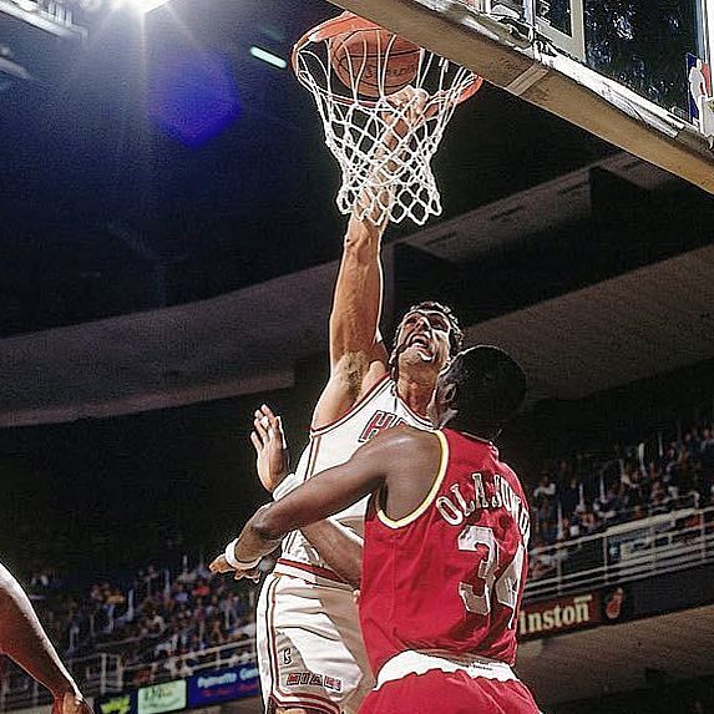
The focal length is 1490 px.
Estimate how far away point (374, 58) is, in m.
5.484
